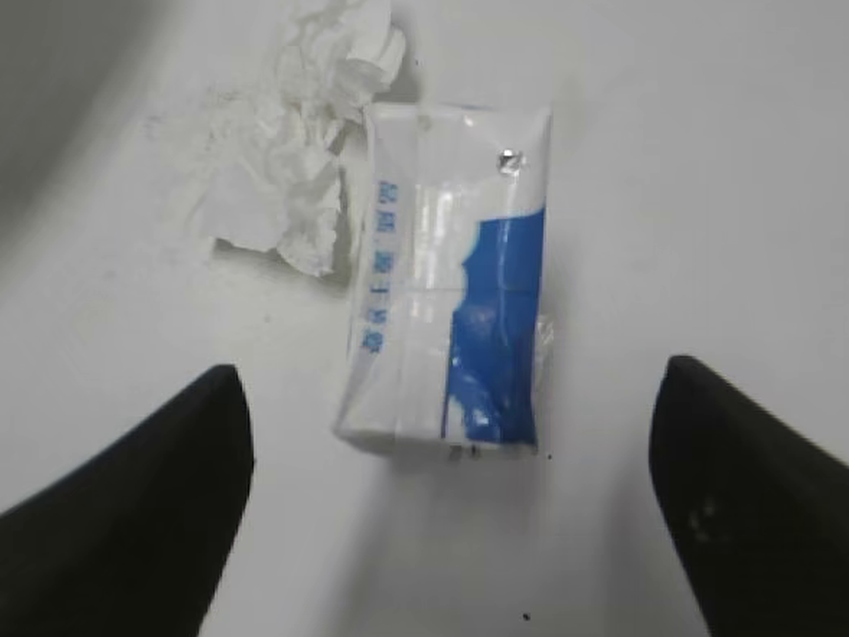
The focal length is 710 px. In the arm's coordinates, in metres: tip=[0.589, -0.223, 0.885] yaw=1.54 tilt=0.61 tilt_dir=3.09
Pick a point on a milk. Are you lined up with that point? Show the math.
Milk: at (446, 300)
Spot straight below the gripper: (457, 421)
Gap right in the picture ~ -0.003 m
Gap up in the picture ~ 0.019 m
Picture right, in the arm's axes = (cos(yaw), sin(yaw)) = (cos(1.54), sin(1.54)) = (0.031, 1.000)
Picture up, in the arm's axes = (-sin(yaw), cos(yaw)) = (-1.000, 0.031)
Move = gap right * picture right + gap up * picture up = -0.003 * (0.031, 1.000) + 0.019 * (-1.000, 0.031) = (-0.019, -0.002) m
Target = tip + move = (0.589, -0.223) + (-0.019, -0.002) = (0.570, -0.225) m
Length of the move = sqrt((-0.019)**2 + (-0.002)**2) = 0.019 m
Lined up (within 0.02 m)? 0.019 < 0.02, so yes
